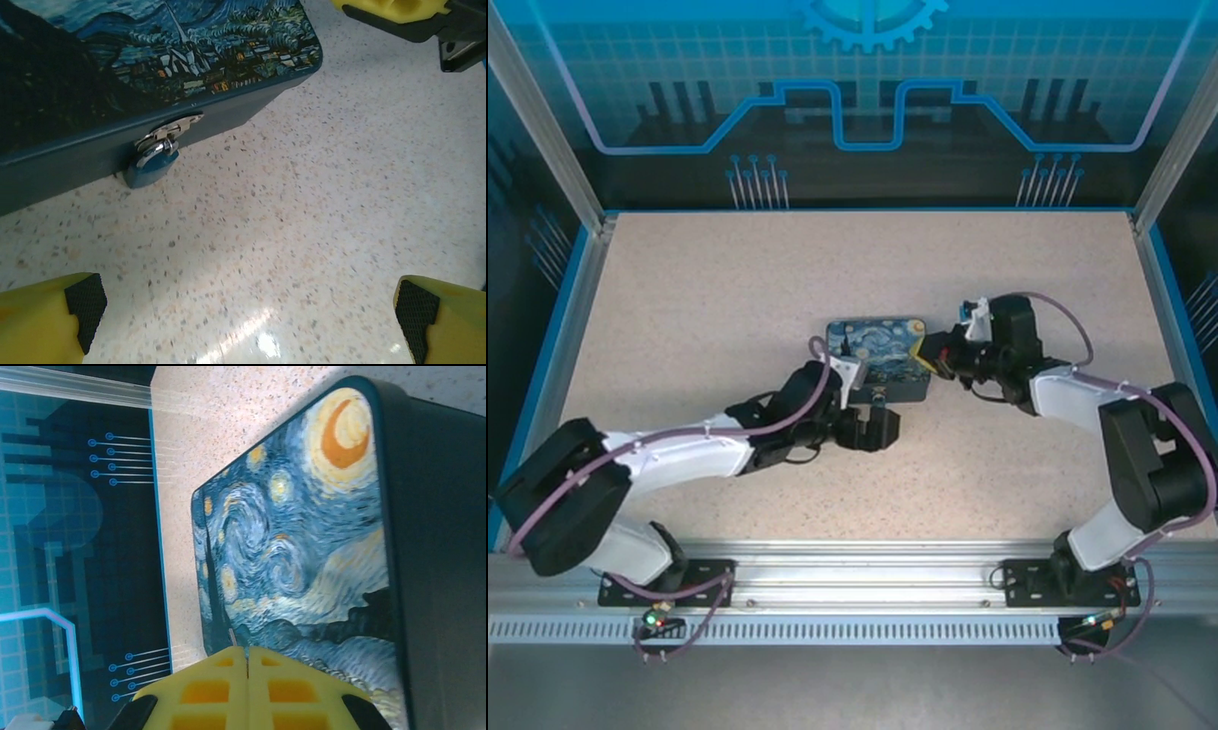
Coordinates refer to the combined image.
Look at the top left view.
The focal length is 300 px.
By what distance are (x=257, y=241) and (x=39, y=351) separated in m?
0.14

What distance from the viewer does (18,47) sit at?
0.08 metres

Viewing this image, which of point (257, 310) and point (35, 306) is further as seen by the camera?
point (257, 310)

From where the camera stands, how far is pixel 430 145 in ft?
1.06

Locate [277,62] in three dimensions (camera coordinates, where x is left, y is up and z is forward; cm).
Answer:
(-1.6, 5.2, 13.0)

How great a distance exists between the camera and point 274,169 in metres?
0.21

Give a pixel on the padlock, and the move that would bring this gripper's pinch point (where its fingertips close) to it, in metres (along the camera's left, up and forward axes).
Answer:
(156, 156), offset (0.042, 0.046, 0.046)

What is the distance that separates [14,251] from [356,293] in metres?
0.21

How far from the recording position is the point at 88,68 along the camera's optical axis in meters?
0.09

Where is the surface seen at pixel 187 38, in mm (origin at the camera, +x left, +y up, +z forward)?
(21, 53, 110)

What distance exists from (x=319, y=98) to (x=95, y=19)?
0.19m

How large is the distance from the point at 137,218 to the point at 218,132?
0.07 m

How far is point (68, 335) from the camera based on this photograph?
0.254 feet

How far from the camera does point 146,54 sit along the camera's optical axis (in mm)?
100

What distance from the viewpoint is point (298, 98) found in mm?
238

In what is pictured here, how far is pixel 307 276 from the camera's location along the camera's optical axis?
0.20m

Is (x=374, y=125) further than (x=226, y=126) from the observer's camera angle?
Yes

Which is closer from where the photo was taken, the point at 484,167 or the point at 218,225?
the point at 218,225
